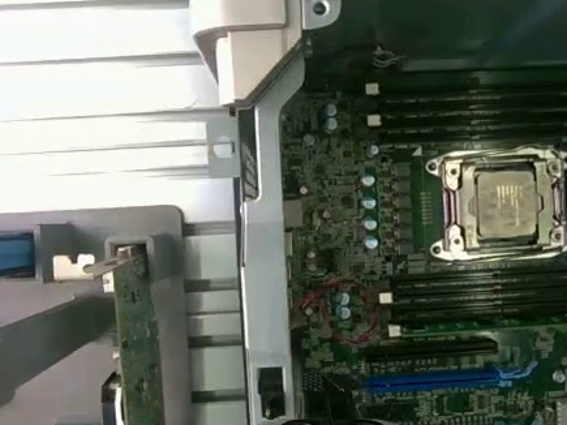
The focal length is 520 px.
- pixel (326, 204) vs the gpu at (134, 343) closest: The gpu at (134, 343).
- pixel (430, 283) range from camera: 340 millimetres.
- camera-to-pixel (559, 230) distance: 338 millimetres.
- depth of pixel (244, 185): 210 millimetres.
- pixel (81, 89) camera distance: 366 millimetres.
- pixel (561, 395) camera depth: 342 millimetres.
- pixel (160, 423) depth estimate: 335 millimetres.
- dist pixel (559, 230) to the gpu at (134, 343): 283 millimetres.
